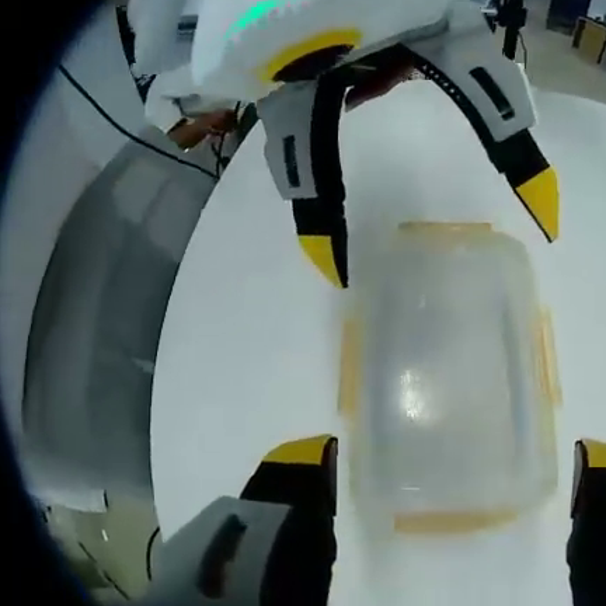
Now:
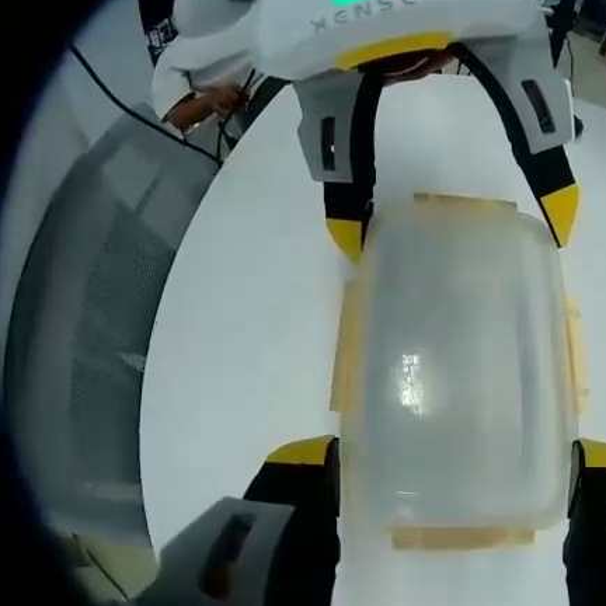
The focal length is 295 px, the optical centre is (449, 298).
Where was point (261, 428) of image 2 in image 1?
[256, 363]
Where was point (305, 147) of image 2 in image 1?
moved
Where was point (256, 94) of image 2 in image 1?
[242, 117]
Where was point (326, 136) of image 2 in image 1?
moved
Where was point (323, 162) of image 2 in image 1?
moved
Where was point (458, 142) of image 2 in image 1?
[412, 137]
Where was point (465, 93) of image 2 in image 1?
[421, 97]
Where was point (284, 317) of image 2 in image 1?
[276, 278]
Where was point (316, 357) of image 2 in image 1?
[300, 302]
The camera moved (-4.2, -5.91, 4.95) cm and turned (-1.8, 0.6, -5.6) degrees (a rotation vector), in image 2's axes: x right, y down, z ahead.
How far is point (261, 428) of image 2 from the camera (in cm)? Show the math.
Match in image 1: (256, 363)
Lens distortion: too large to triangulate
Depth ≈ 16.4 cm
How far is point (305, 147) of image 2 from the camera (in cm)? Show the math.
Match in image 1: it moved, so can't triangulate
Depth ≈ 12.3 cm
